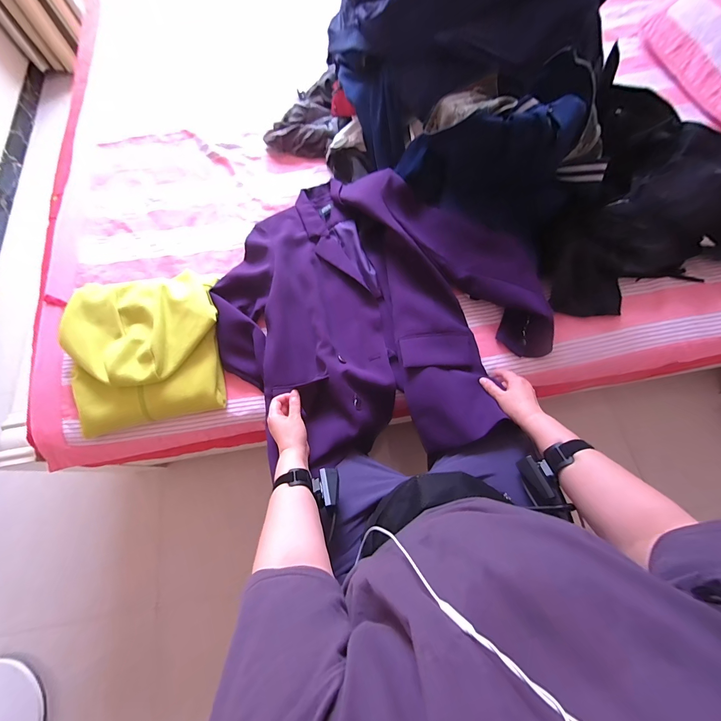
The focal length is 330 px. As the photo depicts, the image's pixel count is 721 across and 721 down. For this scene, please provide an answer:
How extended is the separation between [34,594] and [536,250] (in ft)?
6.147

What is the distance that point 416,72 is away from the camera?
705 mm

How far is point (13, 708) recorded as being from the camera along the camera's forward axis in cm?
90.9

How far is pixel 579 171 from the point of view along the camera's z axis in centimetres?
69.6

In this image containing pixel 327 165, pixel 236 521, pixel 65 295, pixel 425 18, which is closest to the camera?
pixel 425 18

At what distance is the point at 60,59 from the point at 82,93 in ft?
3.798

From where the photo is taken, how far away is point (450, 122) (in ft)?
2.258

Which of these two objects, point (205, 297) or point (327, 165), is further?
point (327, 165)

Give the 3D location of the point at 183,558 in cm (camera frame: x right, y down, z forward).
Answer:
(-57.4, 64.1, 105.4)

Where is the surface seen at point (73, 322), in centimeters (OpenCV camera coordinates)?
(-57.6, -7.6, 65.4)

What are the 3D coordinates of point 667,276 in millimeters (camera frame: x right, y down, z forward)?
(704, -192, 746)

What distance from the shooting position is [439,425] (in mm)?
642

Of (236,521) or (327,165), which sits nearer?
(327,165)

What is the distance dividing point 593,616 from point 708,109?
4.250 ft

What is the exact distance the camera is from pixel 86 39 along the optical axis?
3.454 ft

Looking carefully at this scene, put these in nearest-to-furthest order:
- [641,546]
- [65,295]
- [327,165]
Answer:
[641,546] → [65,295] → [327,165]

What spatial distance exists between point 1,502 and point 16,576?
281 millimetres

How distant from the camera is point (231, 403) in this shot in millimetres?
688

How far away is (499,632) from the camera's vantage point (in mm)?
237

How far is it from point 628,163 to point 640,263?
12.08 inches

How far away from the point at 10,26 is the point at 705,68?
8.689 ft

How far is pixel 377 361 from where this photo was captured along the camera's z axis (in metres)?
0.705

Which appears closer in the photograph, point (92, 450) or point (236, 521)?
point (92, 450)
